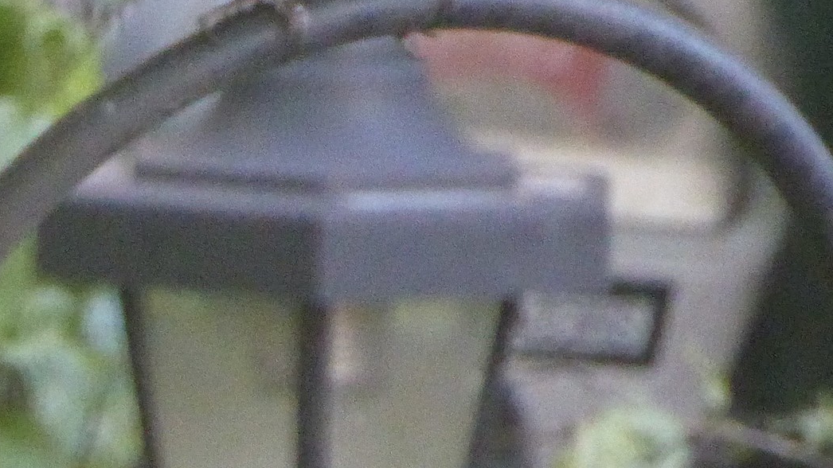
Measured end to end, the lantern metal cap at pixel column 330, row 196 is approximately 12.2 cm.
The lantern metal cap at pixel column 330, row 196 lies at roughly 59.5 cm from the camera.
